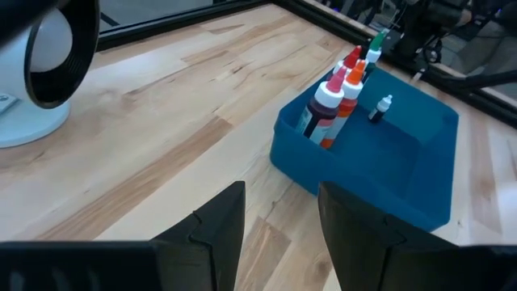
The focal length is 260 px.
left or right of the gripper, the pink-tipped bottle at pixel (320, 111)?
right
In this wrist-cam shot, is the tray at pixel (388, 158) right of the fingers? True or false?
true
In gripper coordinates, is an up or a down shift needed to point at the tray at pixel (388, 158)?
down
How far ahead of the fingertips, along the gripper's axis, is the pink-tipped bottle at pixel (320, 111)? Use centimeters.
17.1
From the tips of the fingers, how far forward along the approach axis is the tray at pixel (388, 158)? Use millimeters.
250
